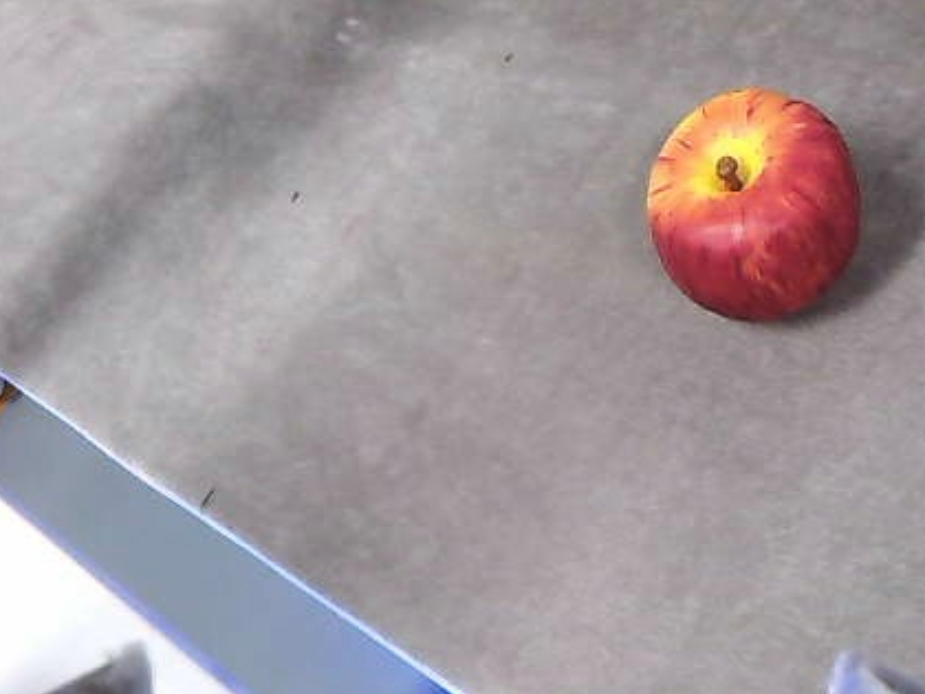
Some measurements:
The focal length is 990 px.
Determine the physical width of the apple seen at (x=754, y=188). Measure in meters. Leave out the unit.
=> 0.068
